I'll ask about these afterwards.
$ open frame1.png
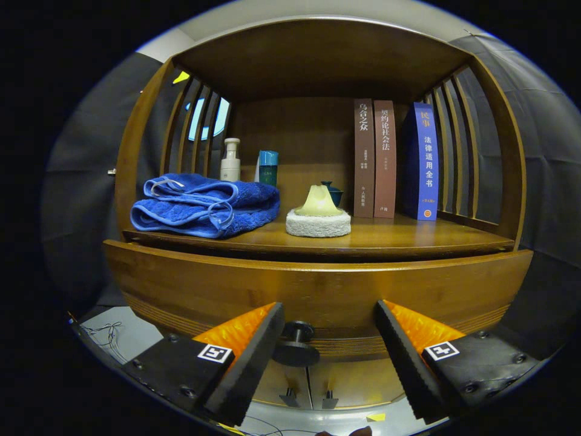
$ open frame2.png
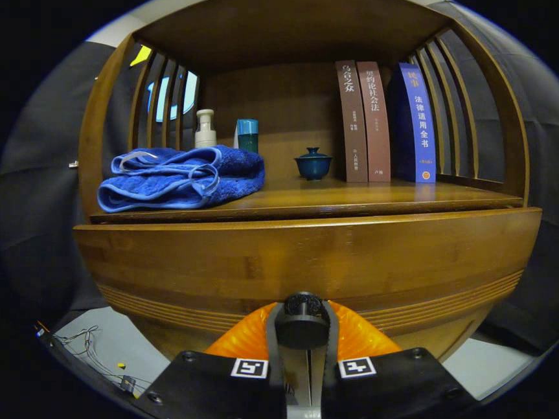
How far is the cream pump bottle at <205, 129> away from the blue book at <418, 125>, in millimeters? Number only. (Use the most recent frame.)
386
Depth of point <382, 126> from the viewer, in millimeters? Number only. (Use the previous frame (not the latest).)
299
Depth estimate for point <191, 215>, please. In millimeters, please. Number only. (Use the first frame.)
198
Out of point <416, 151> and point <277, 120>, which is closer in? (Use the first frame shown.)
point <416, 151>
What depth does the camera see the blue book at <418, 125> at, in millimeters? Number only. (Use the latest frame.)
269
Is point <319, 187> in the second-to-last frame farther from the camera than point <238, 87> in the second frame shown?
Nope.
